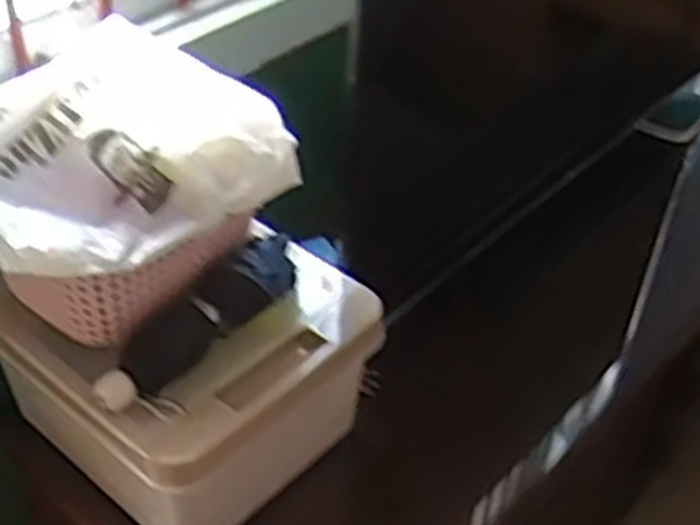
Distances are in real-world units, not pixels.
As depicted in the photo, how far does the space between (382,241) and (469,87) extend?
1.373 ft

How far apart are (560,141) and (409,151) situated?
285mm

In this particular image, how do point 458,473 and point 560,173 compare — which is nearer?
point 560,173

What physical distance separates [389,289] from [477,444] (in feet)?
1.456

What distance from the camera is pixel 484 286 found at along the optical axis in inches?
75.85

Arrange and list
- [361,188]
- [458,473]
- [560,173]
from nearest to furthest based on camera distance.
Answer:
[560,173], [361,188], [458,473]

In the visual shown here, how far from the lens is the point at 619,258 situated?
1852 millimetres

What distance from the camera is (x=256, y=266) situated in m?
0.879

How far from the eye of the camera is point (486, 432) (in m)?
2.143

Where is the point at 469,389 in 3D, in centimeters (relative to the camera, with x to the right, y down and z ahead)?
(26.3, 28.0, 209.1)

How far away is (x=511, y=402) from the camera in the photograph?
6.957 ft

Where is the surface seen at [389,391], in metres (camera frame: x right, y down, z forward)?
(0.087, 0.282, 2.075)

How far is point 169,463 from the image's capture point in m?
0.777

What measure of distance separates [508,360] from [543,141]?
580 millimetres

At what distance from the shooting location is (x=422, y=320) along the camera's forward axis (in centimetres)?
199.8

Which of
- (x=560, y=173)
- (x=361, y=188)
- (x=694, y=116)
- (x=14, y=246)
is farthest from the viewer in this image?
(x=361, y=188)

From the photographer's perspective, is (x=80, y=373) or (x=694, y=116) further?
(x=694, y=116)

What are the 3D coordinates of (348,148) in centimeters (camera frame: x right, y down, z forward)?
(-0.3, -21.8, 181.1)

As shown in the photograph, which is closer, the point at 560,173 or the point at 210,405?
the point at 210,405

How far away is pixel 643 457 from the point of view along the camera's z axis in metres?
1.652

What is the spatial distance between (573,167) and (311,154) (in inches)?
20.12

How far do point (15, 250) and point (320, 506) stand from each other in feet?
4.709

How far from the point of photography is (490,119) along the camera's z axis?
1639mm
